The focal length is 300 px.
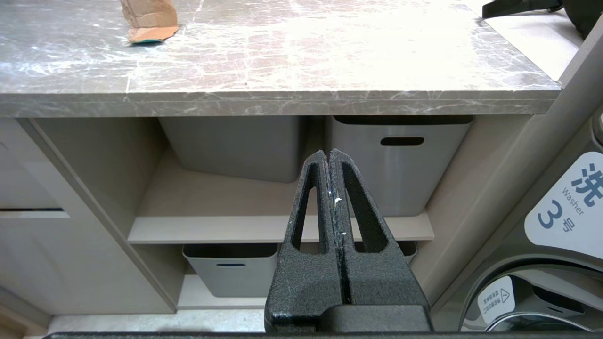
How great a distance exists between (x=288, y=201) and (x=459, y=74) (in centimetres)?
49.9

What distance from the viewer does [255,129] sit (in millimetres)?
683

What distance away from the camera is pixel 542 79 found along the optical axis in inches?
15.67

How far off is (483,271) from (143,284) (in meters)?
0.83

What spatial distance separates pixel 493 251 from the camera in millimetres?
562

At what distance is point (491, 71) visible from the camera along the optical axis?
410mm

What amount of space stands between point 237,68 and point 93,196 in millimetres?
409

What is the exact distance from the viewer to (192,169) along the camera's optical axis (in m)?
0.84

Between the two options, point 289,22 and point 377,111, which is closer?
point 377,111

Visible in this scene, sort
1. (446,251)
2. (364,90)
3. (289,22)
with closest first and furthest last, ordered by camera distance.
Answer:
1. (364,90)
2. (289,22)
3. (446,251)

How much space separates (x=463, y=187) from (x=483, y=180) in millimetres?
65

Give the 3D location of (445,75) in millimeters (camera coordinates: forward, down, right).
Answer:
(400, -125, 188)

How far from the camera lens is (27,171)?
51.5cm

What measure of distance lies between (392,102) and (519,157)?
0.24 metres

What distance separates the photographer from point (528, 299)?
0.43m

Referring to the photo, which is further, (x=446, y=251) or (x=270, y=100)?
(x=446, y=251)

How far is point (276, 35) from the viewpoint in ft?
1.58

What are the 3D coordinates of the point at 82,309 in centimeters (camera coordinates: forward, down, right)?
(95.1, 43.9, -69.7)

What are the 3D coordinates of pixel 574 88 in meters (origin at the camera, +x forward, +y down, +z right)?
(0.383, -0.103, 0.344)

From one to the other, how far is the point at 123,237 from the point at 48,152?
0.27 meters

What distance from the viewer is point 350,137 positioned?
0.55 metres

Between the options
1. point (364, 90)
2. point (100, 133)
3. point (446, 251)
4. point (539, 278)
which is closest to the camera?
point (364, 90)
